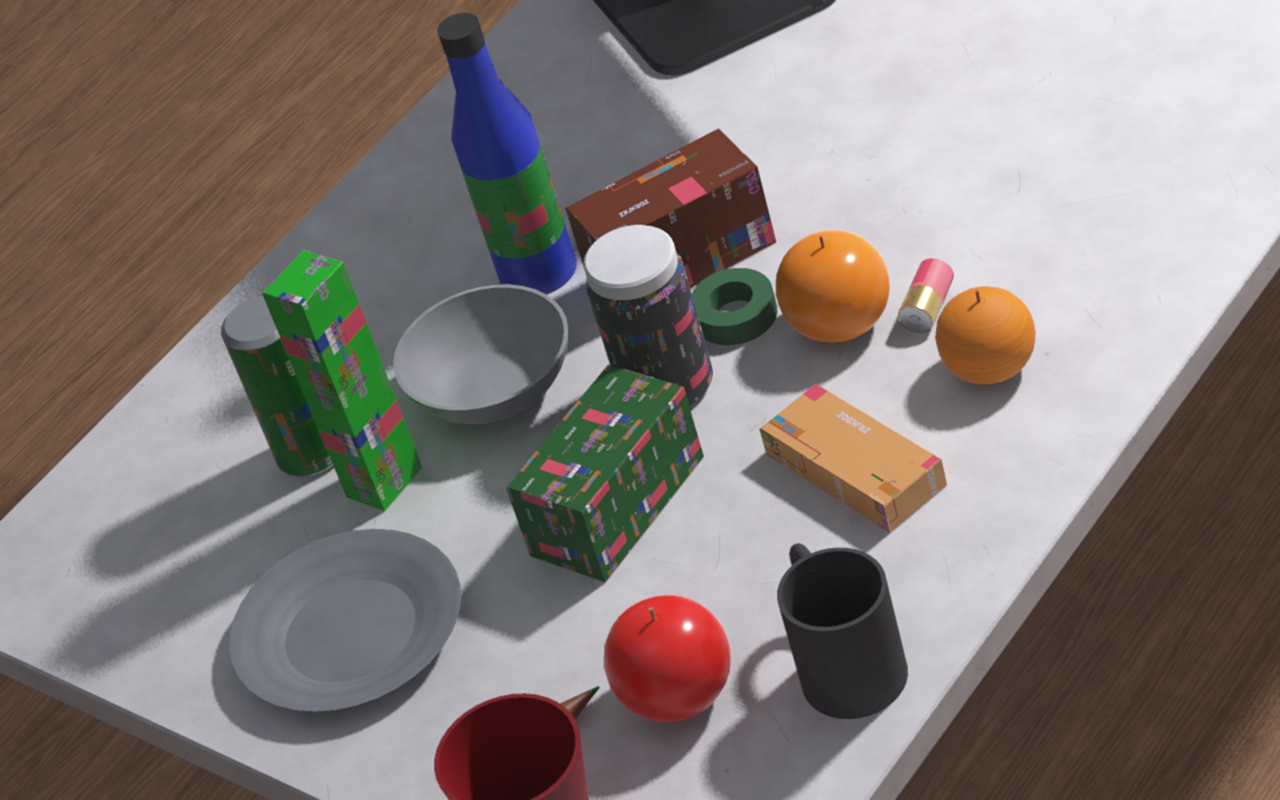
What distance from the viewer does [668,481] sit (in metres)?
2.02

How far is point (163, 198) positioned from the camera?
3.51 metres

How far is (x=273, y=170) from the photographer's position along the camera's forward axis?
11.487 ft

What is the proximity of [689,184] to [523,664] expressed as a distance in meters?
0.40

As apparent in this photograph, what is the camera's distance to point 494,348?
2.17 m

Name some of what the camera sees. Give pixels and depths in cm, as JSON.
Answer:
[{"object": "battery", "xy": [926, 295], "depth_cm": 207.7}]

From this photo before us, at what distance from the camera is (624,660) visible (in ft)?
6.04

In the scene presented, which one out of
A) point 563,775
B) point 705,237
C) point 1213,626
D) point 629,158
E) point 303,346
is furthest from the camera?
point 1213,626

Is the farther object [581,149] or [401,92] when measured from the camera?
[401,92]

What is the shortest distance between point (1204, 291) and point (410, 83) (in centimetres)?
167.7

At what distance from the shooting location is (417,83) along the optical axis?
3562mm

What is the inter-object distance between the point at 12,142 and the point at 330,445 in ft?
5.69

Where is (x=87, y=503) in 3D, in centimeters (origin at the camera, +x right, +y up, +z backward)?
(-39.9, -7.5, -215.2)

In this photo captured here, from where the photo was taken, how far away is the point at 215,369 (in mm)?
2228

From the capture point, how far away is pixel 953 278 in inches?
82.93

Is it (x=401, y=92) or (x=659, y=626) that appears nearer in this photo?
(x=659, y=626)

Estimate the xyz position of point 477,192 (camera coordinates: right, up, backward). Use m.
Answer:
(-0.117, 0.149, -2.145)

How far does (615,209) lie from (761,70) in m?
0.26
